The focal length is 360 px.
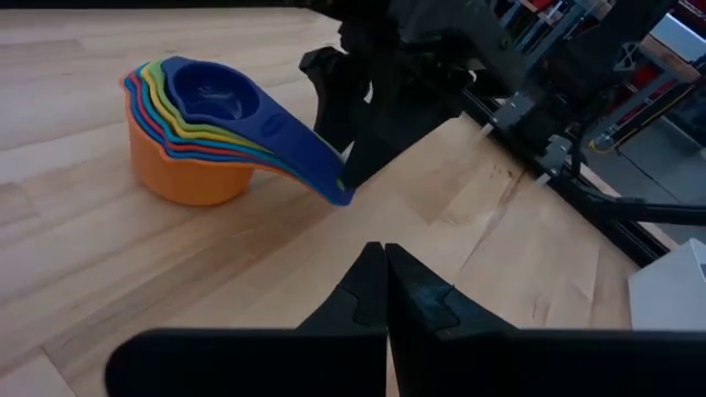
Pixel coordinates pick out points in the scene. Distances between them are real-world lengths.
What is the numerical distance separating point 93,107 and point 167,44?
0.362 ft

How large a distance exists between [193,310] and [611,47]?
501 millimetres

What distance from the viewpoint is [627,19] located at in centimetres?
39.3

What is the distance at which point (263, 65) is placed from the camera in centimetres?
37.6

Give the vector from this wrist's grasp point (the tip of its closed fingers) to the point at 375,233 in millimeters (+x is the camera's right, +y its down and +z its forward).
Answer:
(7, 7, 192)

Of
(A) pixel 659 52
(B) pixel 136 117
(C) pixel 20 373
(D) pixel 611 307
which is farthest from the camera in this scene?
(A) pixel 659 52

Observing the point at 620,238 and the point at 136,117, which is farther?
the point at 620,238

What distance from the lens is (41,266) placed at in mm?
180

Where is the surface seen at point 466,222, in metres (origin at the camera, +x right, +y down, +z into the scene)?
(0.115, 0.021, 0.370)

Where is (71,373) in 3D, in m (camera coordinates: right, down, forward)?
(-0.129, 0.078, 0.161)

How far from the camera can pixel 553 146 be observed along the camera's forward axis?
1.733 feet

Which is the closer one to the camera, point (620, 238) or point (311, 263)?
point (311, 263)

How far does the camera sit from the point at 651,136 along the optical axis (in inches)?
163.59

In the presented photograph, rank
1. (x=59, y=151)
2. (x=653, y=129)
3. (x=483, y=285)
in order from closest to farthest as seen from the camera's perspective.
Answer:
(x=59, y=151) → (x=483, y=285) → (x=653, y=129)

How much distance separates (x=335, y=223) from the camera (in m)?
0.288

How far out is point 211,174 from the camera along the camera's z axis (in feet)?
0.701

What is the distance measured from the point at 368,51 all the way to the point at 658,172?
15.337 feet

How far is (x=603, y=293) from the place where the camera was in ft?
1.336

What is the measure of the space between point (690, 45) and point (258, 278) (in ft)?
7.694

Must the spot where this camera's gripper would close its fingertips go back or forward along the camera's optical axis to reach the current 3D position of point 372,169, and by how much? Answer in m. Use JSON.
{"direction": "forward", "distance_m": 0.108}

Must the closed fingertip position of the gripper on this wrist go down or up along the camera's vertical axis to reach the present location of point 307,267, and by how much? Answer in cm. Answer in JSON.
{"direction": "down", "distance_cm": 2.7}

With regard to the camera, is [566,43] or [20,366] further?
[566,43]

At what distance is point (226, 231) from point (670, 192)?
4649 millimetres

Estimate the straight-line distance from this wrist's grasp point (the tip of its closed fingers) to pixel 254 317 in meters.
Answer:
0.135

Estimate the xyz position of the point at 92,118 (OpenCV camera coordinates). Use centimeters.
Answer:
(-18.3, -5.8, 24.5)

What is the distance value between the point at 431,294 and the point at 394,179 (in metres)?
0.290

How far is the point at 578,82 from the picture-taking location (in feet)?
1.435
